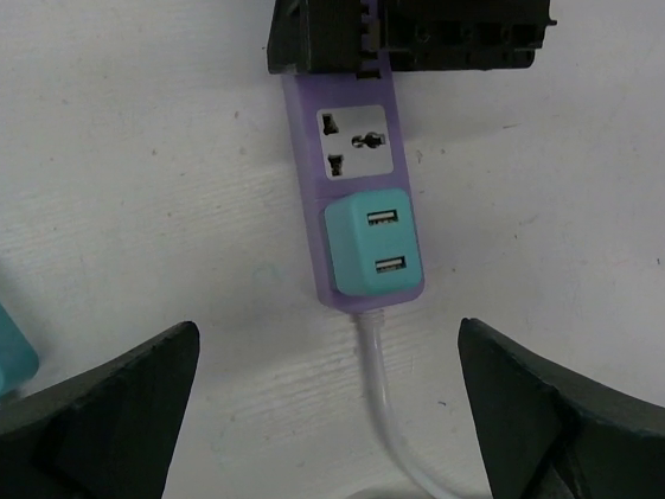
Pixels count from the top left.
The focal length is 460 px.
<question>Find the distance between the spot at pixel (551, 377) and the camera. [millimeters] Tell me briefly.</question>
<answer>I'd estimate 94 millimeters.</answer>
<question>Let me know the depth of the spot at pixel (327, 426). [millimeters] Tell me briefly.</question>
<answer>245 millimeters from the camera.</answer>
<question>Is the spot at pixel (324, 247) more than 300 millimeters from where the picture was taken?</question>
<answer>No</answer>
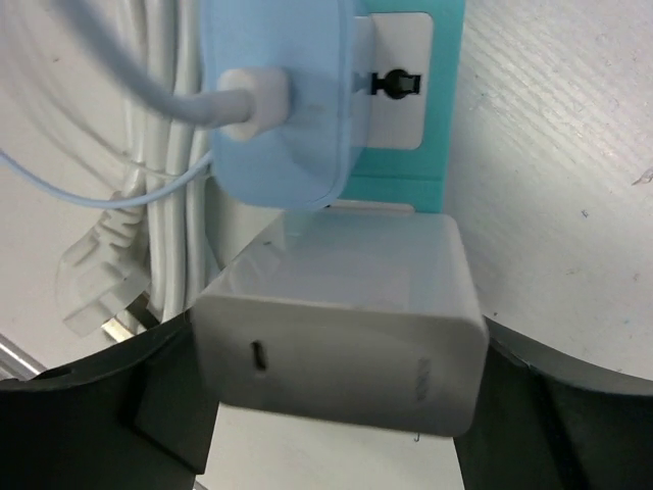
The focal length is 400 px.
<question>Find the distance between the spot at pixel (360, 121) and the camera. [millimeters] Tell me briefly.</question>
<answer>I'd estimate 89 millimeters.</answer>
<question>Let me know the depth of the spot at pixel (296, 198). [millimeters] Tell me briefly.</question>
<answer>78 millimeters from the camera.</answer>
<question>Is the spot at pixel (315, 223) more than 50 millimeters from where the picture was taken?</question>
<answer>Yes</answer>
